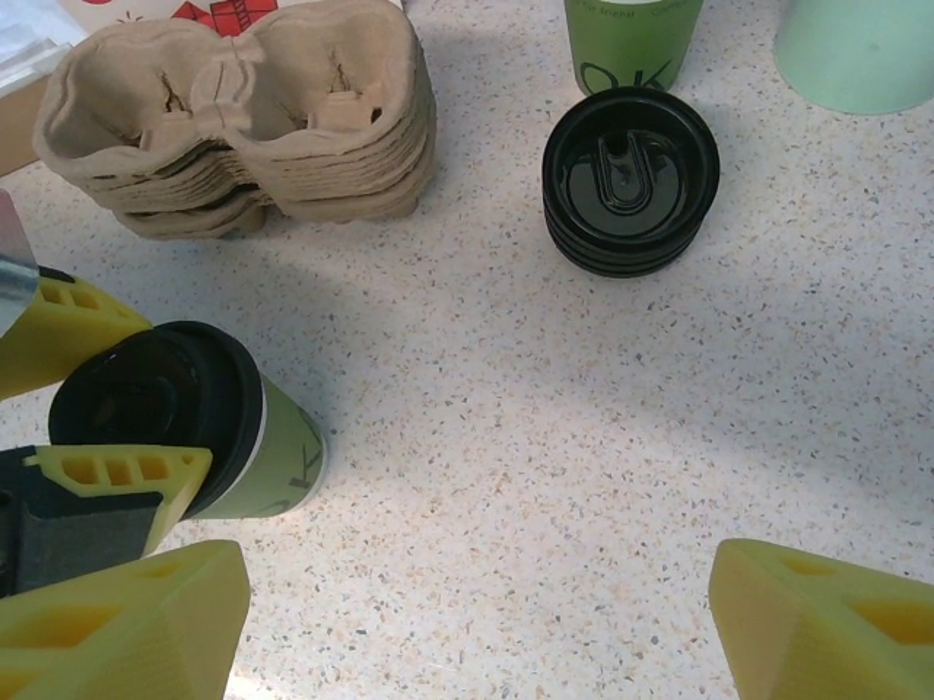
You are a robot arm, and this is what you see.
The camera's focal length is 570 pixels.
Query: the black lid at (631,168) how wide
I need it in metres. No need to be exact.
Result: About 0.09 meters
